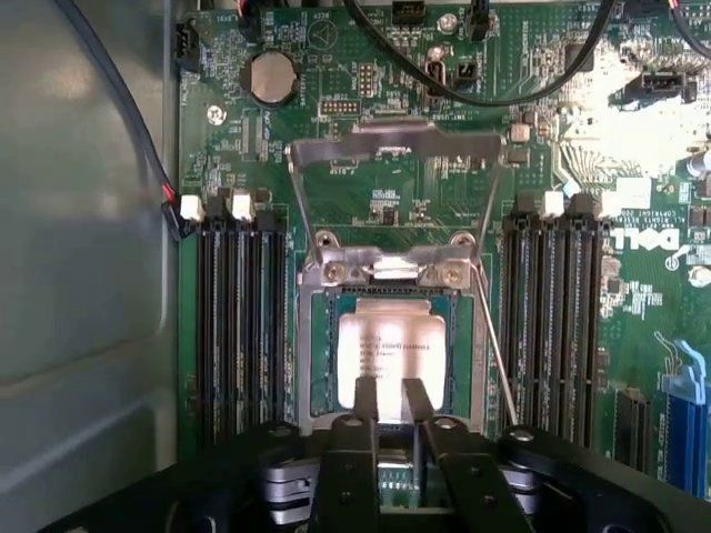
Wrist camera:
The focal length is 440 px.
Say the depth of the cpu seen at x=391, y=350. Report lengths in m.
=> ~0.174 metres.
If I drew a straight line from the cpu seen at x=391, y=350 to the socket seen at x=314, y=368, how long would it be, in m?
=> ~0.033 metres.
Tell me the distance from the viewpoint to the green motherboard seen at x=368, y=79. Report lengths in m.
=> ~0.179 metres.
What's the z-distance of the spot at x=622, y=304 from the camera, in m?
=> ~0.175 metres.
